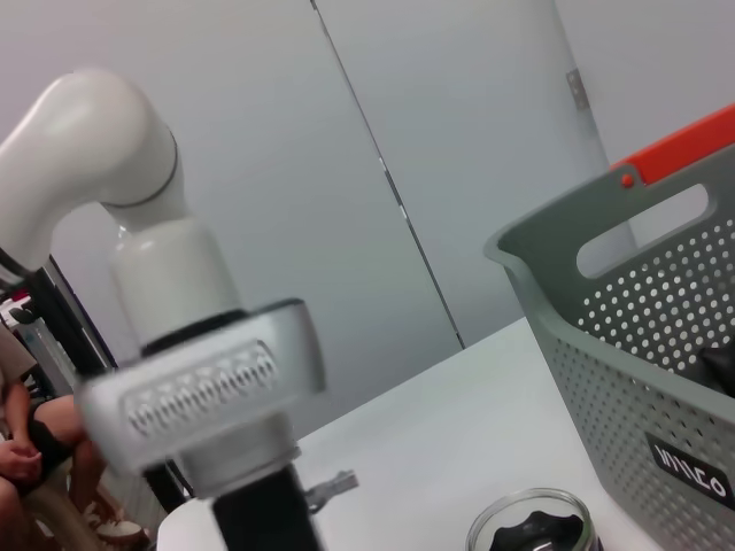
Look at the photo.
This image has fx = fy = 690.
Has the point at (x=488, y=105) got more than 530 mm of space between it and the camera?
(A) No
(B) Yes
Answer: B
Estimate the camera's range to the point at (x=617, y=233).
(A) 1468 mm
(B) 871 mm
(C) 517 mm
Answer: B
Could you estimate how much farther the point at (x=52, y=301) is from the camera than the point at (x=265, y=35)?
(A) 42 mm
(B) 134 mm
(C) 238 mm
(D) 75 mm
Answer: C
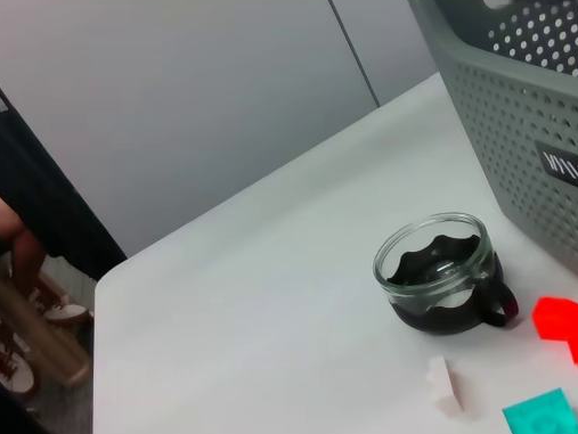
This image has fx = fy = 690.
Has the point at (x=27, y=142) got more than 500 mm of space between it and the camera?
(A) No
(B) Yes
Answer: B
Estimate the camera's range to the point at (x=253, y=239).
(A) 1016 mm
(B) 665 mm
Answer: B
Could you estimate how much farther the point at (x=35, y=328) is from the camera than the point at (x=420, y=244)?
(A) 3692 mm
(B) 7980 mm
(C) 1708 mm
Answer: C
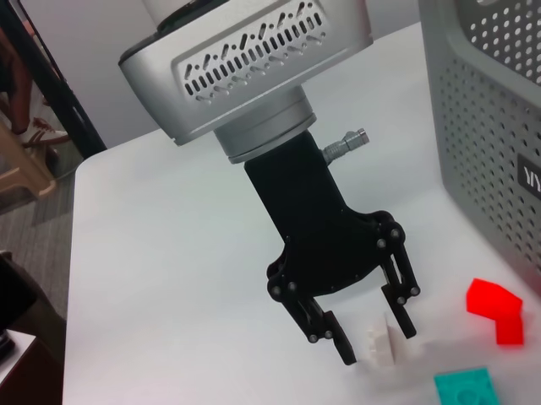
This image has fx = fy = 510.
Has the point at (x=423, y=92) got more than 200 mm of space between it and the camera?
(A) Yes
(B) No
Answer: A
Estimate the camera's range to the point at (x=13, y=232).
(A) 5463 mm
(B) 3354 mm
(C) 2059 mm
(D) 8898 mm
Answer: C
